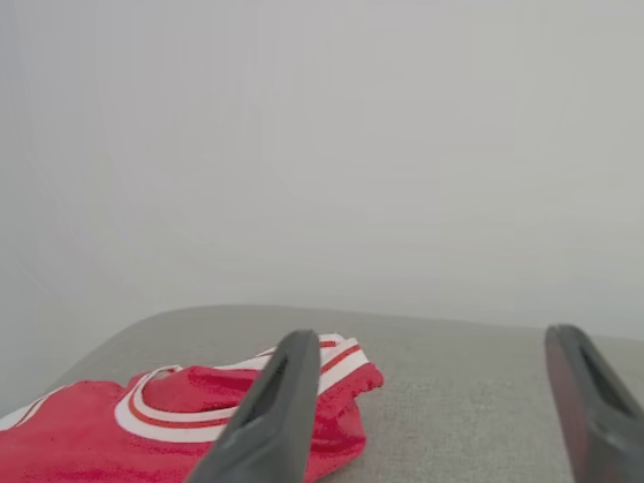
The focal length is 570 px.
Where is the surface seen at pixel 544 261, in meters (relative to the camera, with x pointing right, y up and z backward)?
(0.248, -0.022, -0.602)

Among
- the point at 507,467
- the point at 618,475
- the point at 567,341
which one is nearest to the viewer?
the point at 618,475

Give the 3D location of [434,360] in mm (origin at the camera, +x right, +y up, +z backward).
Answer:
(81, -86, -401)

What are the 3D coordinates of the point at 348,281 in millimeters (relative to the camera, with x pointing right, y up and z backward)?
(31, -47, -656)

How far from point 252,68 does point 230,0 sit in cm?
6.3

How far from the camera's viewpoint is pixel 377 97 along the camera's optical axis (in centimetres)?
57.0

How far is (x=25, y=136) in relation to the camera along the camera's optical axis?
667 mm

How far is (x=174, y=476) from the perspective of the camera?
0.276 metres

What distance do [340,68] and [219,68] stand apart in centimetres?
12.0

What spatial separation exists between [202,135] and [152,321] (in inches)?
8.03

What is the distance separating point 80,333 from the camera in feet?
2.499

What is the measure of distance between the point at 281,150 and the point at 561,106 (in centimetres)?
29.1

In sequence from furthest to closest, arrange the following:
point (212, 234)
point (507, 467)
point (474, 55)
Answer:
point (212, 234)
point (474, 55)
point (507, 467)

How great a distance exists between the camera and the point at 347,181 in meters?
0.610

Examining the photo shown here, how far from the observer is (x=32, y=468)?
0.294m

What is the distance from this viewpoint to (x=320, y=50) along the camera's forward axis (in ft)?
1.849

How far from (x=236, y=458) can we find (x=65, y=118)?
642mm

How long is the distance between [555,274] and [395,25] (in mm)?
317

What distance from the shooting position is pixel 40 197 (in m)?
0.695

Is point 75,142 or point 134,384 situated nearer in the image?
point 134,384

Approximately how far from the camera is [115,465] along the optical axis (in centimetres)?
28.4

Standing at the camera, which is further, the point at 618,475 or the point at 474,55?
the point at 474,55
